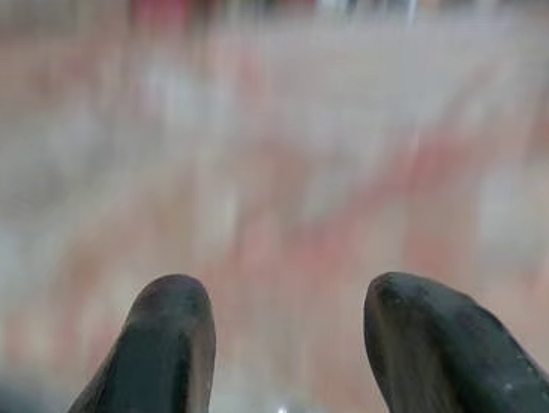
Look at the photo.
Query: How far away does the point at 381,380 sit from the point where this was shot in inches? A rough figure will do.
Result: 4 inches
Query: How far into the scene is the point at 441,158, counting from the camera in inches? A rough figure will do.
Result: 15 inches
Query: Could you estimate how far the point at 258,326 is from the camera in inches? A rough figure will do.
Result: 10 inches
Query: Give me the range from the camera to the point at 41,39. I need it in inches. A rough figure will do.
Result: 31 inches
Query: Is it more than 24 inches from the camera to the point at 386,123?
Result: no
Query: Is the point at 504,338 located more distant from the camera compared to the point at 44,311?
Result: no
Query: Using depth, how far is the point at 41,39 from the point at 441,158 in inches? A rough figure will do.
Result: 24 inches
